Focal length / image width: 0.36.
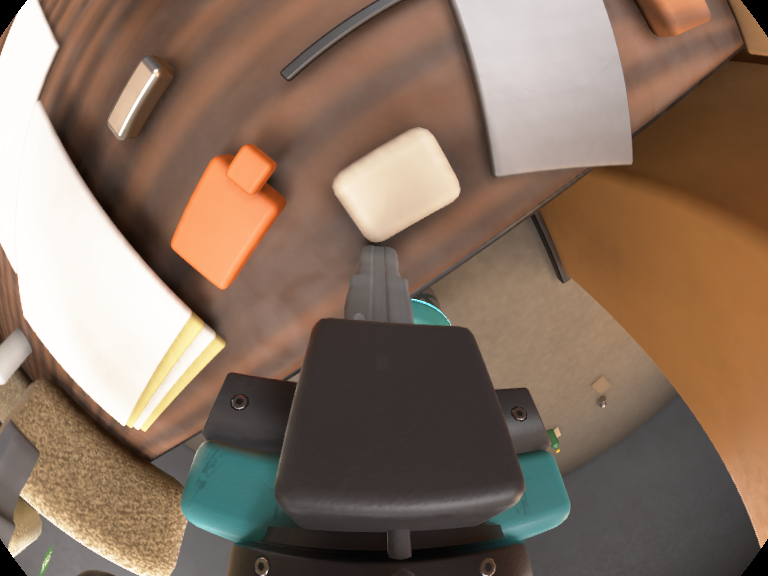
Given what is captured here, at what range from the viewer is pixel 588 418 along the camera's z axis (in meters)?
1.842

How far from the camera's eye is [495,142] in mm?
126

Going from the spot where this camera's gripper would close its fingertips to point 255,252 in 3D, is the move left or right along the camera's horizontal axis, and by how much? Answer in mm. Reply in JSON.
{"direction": "left", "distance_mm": 78}

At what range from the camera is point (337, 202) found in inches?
5.87

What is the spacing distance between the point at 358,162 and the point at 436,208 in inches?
1.83

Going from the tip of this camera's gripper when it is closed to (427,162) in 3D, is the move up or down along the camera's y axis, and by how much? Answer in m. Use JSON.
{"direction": "up", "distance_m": 0.043}

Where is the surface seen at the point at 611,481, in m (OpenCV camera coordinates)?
(3.003, 2.555, 2.106)

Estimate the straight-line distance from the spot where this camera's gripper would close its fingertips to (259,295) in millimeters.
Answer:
86

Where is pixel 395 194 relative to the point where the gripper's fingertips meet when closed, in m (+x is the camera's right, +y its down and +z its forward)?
(0.010, -0.028, -0.036)

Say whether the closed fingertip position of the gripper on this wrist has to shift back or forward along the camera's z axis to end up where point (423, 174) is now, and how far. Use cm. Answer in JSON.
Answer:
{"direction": "back", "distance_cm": 4.1}

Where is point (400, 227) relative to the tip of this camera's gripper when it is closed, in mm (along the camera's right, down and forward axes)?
(13, -14, -26)

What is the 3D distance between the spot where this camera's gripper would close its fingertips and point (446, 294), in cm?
101.1

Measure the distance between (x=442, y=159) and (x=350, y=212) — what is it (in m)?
0.054

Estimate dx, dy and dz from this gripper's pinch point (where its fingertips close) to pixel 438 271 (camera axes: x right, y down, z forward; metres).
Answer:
(0.039, 0.007, 0.008)

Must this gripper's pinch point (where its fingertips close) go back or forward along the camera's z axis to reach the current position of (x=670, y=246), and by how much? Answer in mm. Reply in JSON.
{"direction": "forward", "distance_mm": 132}

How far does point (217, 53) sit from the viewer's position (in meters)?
0.098

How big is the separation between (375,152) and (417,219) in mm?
41

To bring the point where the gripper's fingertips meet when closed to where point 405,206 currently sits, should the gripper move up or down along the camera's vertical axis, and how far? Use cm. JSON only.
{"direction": "up", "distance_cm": 2.3}

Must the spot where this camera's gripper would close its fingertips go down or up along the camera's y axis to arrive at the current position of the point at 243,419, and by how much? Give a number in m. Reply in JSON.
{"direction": "down", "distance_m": 0.047}

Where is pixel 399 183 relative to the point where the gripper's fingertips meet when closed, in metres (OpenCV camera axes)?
(0.012, -0.033, -0.039)
